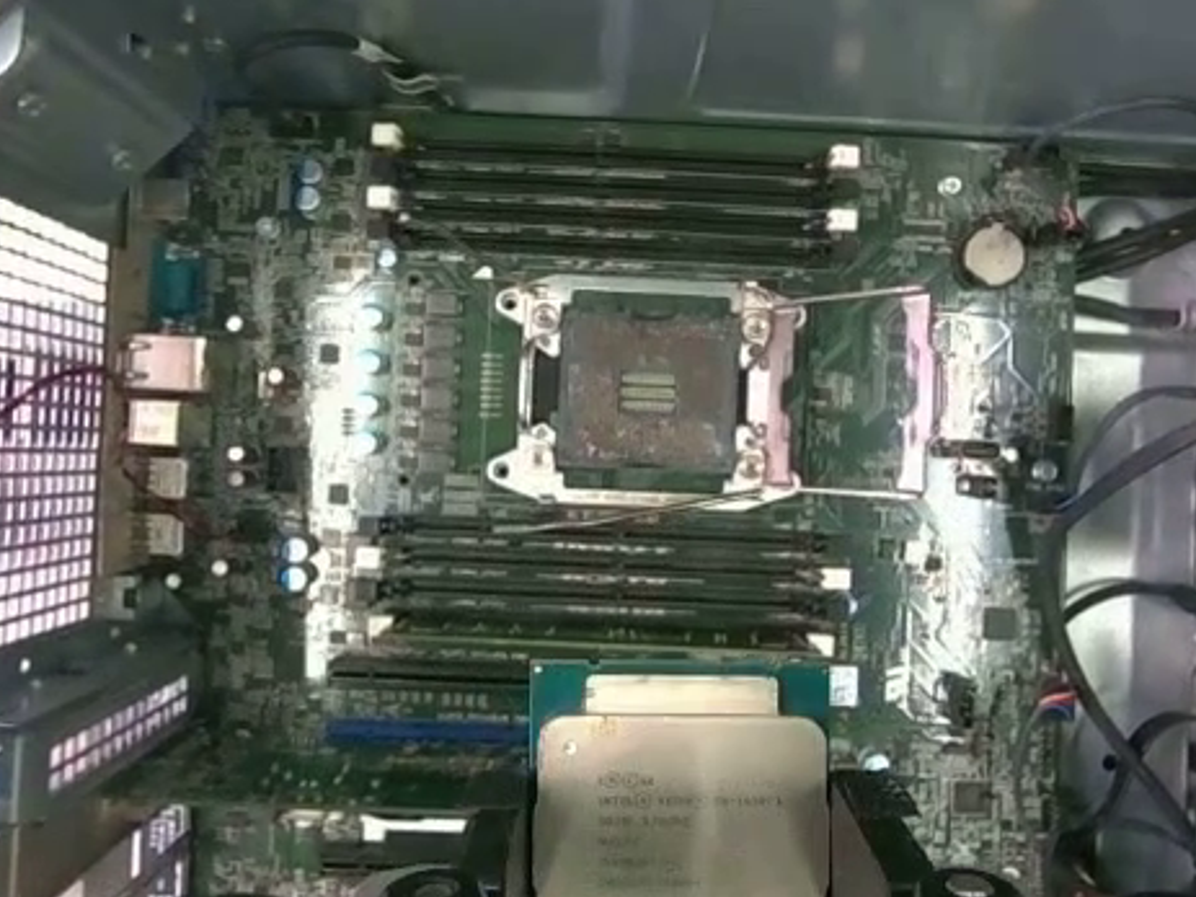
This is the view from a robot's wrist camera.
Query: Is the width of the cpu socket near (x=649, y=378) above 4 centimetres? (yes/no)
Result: Yes
